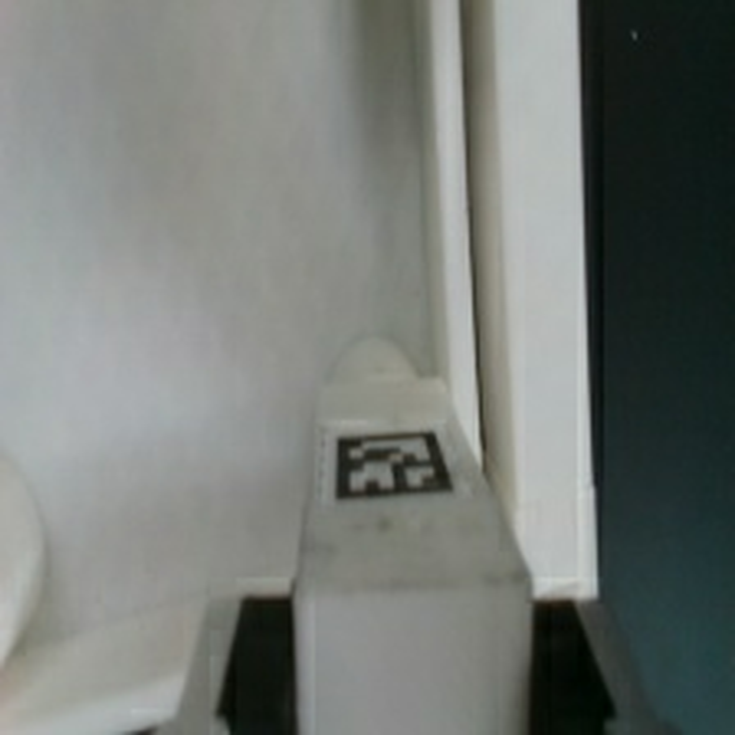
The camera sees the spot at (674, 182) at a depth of 159 mm.
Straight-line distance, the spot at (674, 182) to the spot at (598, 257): 26 mm.
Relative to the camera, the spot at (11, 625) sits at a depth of 151 mm.
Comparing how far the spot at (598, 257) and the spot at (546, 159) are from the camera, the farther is the spot at (598, 257).
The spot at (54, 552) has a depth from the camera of 155 mm.
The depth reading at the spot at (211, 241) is 148 mm.
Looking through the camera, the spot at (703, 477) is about 171 mm away.
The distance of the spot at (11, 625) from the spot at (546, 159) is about 165 mm.
